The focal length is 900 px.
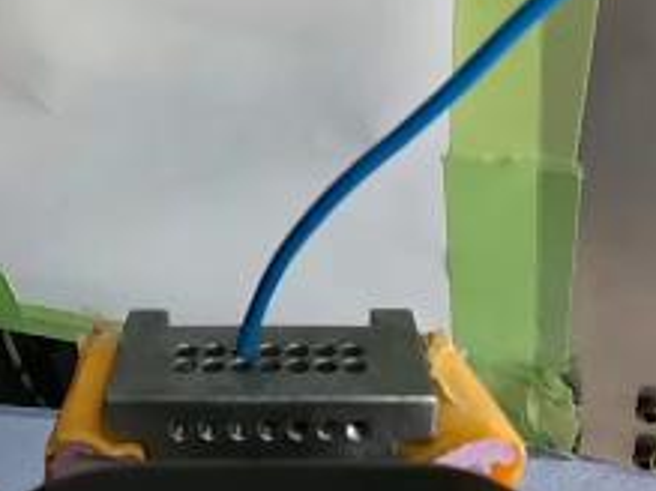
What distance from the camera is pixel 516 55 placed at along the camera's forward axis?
27.3cm

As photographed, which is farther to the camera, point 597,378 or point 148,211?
point 148,211

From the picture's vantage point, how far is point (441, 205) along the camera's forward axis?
0.323 m

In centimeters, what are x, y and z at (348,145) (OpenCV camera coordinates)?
(0.7, -3.5, 31.9)

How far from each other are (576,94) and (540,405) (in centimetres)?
15.1

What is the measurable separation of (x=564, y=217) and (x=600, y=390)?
8.9cm

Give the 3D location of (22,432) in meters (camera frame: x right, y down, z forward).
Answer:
(-0.154, 0.094, 0.444)

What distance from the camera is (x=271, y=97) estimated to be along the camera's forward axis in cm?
31.8

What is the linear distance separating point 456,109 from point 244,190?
0.099 meters

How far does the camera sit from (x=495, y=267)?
33.6cm

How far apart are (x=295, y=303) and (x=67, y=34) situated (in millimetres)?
145

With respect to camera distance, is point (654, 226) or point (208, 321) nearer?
point (654, 226)

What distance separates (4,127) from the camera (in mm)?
400

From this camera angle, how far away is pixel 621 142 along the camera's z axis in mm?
283

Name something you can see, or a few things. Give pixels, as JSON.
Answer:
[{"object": "blue cable", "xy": [393, 142]}]

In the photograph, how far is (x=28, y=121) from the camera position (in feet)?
1.278

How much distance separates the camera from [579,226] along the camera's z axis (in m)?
0.310
